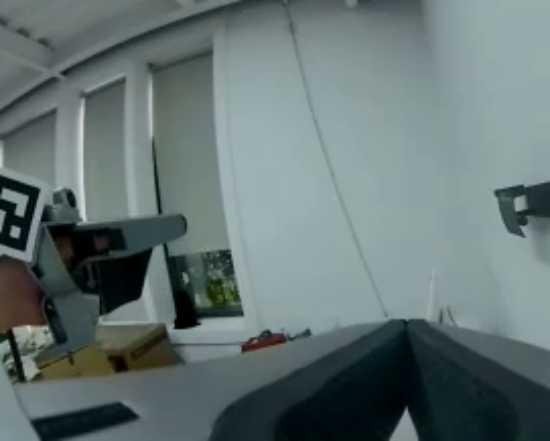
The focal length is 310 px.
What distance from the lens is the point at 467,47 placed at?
2.934ft

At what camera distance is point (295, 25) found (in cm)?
197.6

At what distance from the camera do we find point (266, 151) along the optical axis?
6.858 feet

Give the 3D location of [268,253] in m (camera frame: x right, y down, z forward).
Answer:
(-0.042, 0.212, 2.120)

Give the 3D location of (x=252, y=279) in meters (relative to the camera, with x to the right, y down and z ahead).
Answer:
(-0.155, 0.392, 2.179)

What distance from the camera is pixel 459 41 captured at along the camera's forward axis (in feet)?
3.20

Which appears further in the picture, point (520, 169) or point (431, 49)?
point (431, 49)

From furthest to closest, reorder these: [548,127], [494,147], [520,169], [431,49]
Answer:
[431,49]
[494,147]
[520,169]
[548,127]

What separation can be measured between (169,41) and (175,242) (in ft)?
5.20

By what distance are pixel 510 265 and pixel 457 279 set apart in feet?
2.43

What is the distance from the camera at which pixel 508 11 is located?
51.8 centimetres

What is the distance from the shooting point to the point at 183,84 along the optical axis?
99.76 inches

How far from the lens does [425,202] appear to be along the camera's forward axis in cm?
167.9

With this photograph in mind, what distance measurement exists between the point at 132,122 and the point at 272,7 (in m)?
1.42

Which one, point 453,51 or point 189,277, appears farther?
point 189,277

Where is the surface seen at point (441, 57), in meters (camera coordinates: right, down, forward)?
(0.846, -0.889, 1.332)

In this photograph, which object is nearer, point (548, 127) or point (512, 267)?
point (548, 127)

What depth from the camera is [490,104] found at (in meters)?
0.82

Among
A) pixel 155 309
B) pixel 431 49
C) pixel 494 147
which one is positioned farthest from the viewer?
pixel 155 309

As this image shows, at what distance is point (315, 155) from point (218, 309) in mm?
1453

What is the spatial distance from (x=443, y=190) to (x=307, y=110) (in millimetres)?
1027

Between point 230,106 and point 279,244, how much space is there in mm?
1020

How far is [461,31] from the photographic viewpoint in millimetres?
920
